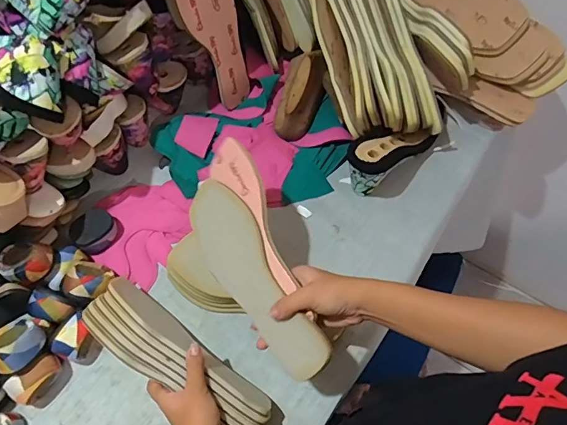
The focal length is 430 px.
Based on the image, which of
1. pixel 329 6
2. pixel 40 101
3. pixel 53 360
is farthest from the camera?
pixel 329 6

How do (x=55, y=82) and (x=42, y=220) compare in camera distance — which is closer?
(x=55, y=82)

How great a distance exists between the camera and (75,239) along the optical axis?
24.09 inches

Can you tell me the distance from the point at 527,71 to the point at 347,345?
0.471 m

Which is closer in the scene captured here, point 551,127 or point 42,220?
point 42,220

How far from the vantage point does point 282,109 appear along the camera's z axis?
68.5cm

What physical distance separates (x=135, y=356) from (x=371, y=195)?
39.6 cm

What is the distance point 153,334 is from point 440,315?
0.302 meters

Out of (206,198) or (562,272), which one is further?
(562,272)

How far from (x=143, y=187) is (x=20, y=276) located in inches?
8.40

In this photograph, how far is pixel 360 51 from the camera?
0.612 m

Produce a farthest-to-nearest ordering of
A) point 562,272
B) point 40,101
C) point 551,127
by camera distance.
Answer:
point 562,272, point 551,127, point 40,101

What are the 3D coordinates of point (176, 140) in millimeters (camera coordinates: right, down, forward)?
(-168, -112, 673)

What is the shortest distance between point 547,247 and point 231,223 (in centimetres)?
96.9

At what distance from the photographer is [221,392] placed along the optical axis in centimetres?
47.1

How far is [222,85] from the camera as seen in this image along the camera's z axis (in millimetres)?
689

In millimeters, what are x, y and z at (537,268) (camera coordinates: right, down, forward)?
(681, 152, 1182)

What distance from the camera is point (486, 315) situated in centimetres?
39.7

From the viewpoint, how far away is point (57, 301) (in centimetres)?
54.4

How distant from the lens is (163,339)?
18.78 inches

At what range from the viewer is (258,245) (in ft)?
1.581

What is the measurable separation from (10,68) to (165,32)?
0.246 m

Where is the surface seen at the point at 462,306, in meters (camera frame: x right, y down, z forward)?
(0.167, 0.088, 0.409)
